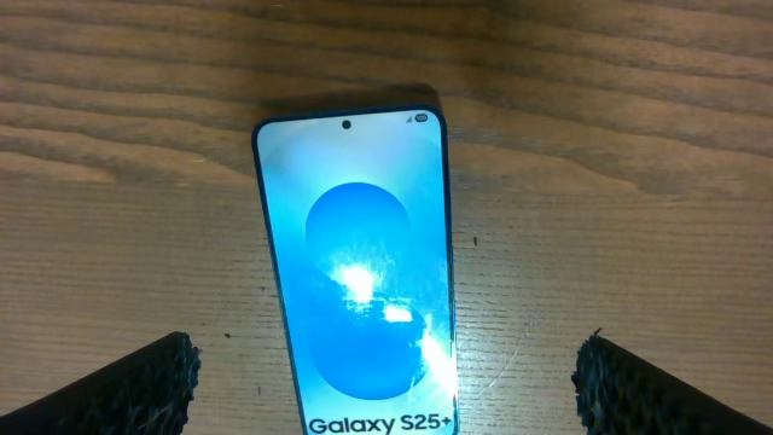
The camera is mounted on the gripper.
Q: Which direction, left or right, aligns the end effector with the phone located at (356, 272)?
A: left
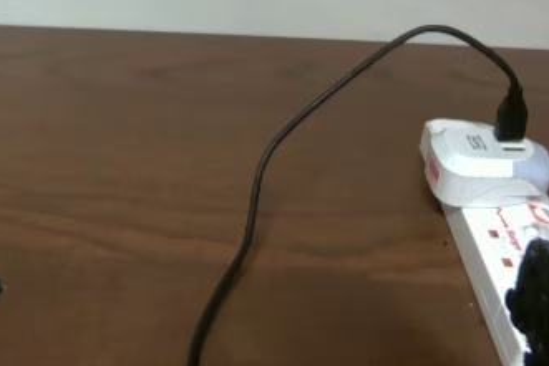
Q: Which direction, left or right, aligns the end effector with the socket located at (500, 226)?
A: right
